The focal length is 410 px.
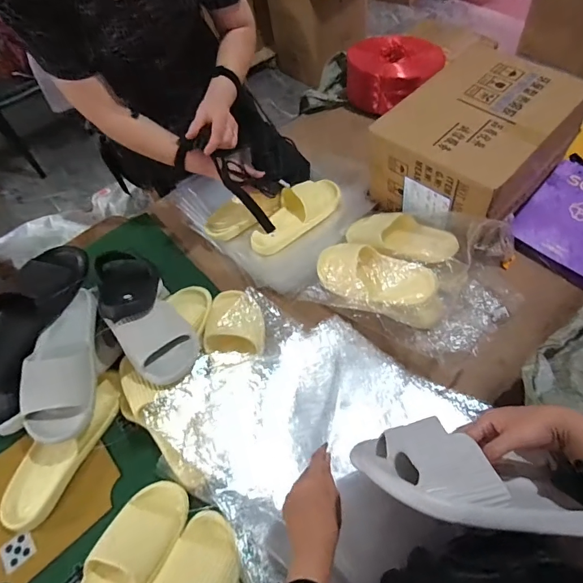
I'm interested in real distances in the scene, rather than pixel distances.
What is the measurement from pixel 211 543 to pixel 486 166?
727 millimetres

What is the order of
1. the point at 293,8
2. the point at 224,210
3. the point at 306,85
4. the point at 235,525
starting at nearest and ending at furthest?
the point at 235,525
the point at 224,210
the point at 293,8
the point at 306,85

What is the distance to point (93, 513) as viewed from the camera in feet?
2.34

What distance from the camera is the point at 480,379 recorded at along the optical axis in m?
0.74

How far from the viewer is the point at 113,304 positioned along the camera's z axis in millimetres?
706

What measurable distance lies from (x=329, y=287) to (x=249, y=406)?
0.26 meters

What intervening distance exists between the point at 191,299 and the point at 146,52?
47.7cm

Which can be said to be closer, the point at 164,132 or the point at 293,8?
the point at 164,132

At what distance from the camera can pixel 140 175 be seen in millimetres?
1084

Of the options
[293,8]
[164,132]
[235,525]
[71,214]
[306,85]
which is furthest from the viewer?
[306,85]

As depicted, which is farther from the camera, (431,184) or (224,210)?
(224,210)

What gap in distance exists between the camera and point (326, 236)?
876 millimetres

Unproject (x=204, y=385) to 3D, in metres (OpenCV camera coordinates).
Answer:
(-0.138, 0.152, 0.717)

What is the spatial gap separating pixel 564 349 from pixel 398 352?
27.4 centimetres

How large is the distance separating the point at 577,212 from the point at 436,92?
39.8 centimetres

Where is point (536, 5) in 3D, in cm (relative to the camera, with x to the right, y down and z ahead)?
(120.5, -140.7, 176.5)

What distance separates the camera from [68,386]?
0.72 metres

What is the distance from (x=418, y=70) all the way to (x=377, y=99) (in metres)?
0.14

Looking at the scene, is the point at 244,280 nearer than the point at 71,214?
Yes

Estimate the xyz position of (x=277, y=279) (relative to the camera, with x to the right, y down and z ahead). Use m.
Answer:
(-0.024, -0.029, 0.855)

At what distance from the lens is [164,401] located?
27.28 inches

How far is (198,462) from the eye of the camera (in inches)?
26.35

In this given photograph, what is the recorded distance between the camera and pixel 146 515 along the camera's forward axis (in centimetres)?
66.1
